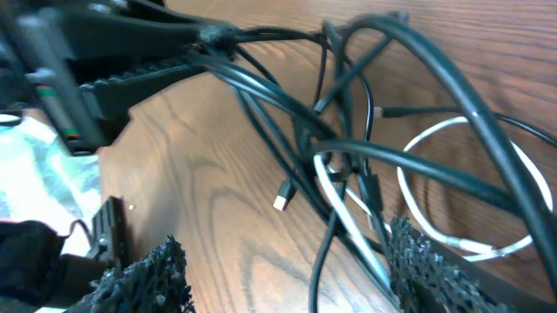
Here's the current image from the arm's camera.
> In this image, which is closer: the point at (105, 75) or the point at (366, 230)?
point at (105, 75)
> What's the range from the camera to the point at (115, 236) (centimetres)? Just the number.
44.6
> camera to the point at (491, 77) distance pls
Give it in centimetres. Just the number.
22.6
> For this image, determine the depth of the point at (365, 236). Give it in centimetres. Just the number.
22.4
